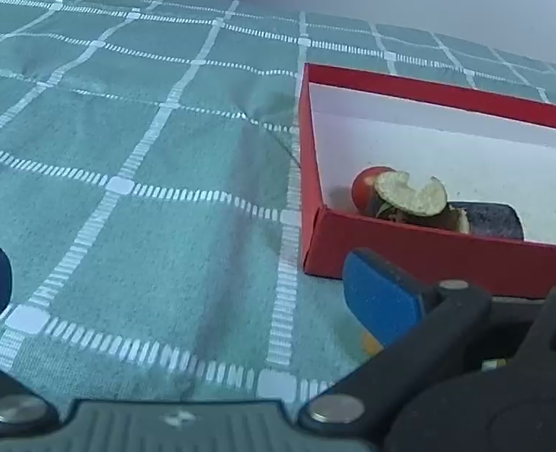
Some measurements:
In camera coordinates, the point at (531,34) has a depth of 108.0 centimeters.
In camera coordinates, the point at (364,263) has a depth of 13.6 centimeters.
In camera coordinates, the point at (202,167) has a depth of 29.3 centimeters.
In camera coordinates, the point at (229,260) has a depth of 23.1 centimeters.
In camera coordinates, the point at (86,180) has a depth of 26.3 centimeters.
